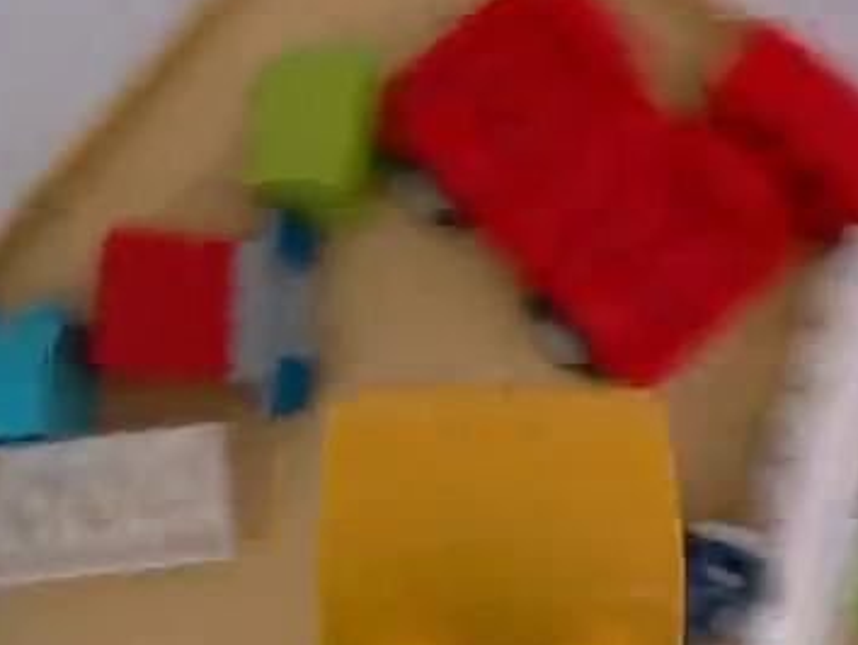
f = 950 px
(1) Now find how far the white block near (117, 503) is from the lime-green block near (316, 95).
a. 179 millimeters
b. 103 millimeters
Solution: b.
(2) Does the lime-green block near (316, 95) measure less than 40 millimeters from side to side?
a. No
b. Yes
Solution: b.
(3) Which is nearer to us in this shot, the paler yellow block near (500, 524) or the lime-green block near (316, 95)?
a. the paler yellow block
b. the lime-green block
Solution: a.
